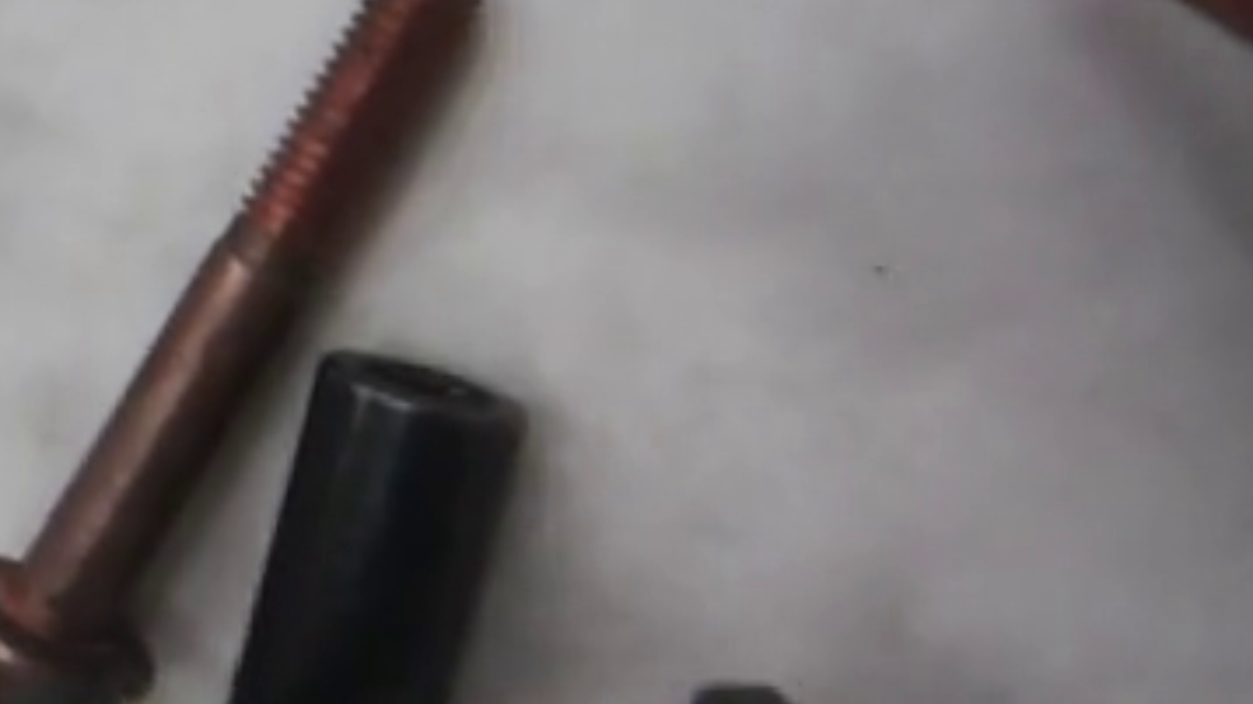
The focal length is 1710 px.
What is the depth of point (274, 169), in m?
0.141
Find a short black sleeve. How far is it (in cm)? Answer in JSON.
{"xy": [376, 576], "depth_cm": 13.6}
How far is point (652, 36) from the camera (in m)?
0.142
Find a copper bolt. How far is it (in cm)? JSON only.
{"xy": [215, 355], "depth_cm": 14.2}
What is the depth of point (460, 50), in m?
0.143
